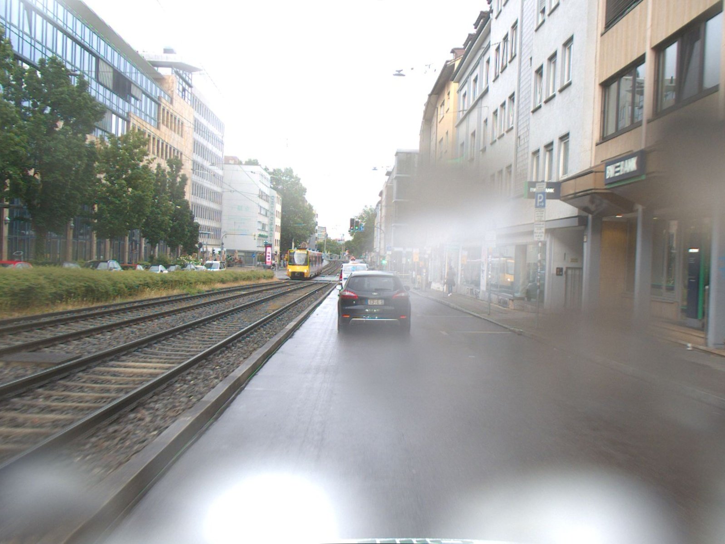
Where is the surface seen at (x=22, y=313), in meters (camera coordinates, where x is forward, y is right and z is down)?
(18.05, -8.29, 0.97)

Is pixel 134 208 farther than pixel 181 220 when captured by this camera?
No

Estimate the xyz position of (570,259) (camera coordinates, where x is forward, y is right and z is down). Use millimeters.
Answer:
(24074, 6878, -390)

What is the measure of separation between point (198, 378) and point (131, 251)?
59794mm

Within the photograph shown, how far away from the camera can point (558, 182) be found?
1984 cm

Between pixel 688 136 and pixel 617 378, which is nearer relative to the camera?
pixel 617 378

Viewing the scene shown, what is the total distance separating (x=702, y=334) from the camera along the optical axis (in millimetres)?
14223

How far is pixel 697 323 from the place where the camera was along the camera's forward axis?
15.6m

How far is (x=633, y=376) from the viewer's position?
11.0 meters

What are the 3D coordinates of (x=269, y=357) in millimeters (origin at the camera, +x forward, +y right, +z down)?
(12512, -1589, 1396)

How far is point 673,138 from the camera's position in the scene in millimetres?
14710

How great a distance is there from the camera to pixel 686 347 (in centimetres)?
1398

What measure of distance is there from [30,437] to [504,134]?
89.0 ft

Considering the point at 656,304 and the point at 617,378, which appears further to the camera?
the point at 656,304

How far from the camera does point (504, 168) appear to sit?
31370 mm

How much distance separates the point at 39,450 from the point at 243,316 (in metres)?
17.7

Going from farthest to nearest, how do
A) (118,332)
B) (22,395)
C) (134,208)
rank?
(134,208) > (118,332) > (22,395)

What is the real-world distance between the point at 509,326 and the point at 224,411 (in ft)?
45.2

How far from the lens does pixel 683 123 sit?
14.9 meters

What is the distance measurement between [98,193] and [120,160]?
2621 mm

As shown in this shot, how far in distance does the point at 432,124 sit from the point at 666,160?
59.5 meters

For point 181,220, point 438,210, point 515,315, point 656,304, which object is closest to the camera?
point 656,304

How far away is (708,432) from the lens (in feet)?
23.3
